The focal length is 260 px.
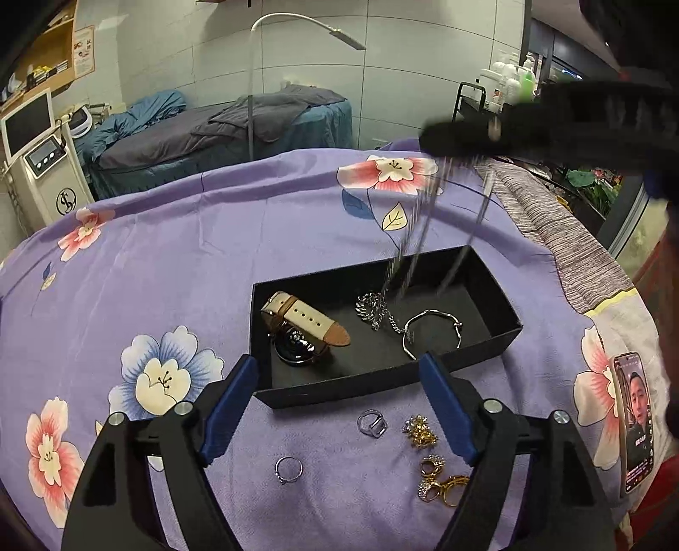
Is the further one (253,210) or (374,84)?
(374,84)

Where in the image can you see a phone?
(632, 420)

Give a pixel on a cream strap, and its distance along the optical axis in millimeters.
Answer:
(304,324), 163 millimeters

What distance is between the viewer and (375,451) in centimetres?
15.4

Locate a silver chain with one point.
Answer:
(376, 310)

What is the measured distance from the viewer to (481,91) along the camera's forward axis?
0.49m

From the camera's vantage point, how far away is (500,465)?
46 millimetres

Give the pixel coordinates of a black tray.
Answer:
(382, 384)

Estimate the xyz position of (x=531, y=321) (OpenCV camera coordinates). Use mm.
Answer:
(187, 34, 201)

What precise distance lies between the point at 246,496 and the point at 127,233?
0.43 metres

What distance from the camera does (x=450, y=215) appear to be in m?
0.30

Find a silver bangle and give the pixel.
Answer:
[433,329]

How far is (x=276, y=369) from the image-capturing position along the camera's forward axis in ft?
0.66

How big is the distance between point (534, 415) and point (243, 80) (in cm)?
181.5

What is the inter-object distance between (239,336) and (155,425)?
163 millimetres

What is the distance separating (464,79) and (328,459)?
4.604 feet

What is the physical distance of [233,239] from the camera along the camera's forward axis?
0.31 m

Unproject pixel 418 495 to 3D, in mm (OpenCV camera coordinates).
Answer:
(53, 141, 127)

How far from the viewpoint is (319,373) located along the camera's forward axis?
19.6cm

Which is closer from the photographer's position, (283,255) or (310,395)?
(310,395)

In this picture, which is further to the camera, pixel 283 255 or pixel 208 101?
pixel 208 101

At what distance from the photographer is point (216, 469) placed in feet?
0.47
